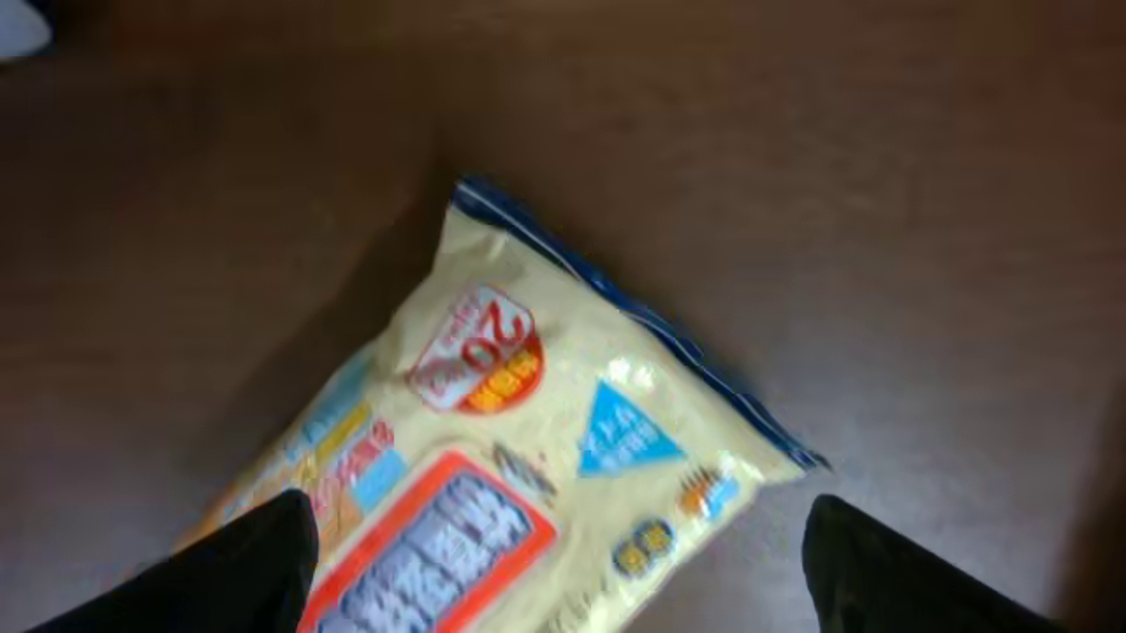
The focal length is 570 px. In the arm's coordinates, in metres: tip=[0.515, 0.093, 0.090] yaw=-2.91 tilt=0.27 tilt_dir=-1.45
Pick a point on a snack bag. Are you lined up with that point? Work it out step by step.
Snack bag: pixel (526, 459)
Spot straight below the gripper: (551, 414)
Error right in the picture ≈ -0.006 m
Error up in the picture ≈ -0.013 m
Picture right, in the arm's axes = (cos(yaw), sin(yaw)) = (cos(-2.91), sin(-2.91)) = (-0.973, -0.230)
Picture up, in the arm's axes = (-sin(yaw), cos(yaw)) = (0.230, -0.973)
Move = error right × picture right + error up × picture up = -0.006 × (-0.973, -0.230) + (-0.013) × (0.230, -0.973) = (0.003, 0.014) m
Goal = tip + move = (0.515, 0.093) + (0.003, 0.014) = (0.518, 0.107) m
Length of the move = √(0.003² + 0.014²) = 0.014 m
Lined up (within 0.02 m)? 0.014 < 0.02, so yes
